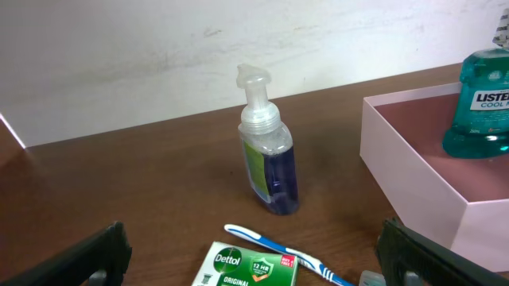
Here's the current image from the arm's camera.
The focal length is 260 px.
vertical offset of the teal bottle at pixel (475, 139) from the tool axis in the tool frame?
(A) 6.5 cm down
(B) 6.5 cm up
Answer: A
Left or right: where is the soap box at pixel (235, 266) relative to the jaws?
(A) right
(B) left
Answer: B
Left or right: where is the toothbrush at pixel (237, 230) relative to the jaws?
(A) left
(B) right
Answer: A
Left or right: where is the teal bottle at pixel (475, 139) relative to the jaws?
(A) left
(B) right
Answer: B
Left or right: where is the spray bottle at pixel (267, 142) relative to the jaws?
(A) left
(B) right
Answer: B
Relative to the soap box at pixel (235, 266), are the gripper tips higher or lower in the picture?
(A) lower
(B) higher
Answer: B
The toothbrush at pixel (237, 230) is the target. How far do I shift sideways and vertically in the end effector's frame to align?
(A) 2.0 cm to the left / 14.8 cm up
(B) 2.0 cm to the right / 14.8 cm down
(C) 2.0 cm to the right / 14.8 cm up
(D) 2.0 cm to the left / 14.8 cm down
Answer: D
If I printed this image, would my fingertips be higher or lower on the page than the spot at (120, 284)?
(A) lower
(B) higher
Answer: B
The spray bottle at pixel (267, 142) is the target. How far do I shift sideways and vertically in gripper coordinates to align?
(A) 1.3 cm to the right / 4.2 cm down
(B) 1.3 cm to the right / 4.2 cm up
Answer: A
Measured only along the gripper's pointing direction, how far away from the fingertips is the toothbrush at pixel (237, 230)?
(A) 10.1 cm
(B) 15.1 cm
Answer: B
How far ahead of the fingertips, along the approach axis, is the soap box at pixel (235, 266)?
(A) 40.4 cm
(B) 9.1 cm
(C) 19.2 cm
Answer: B
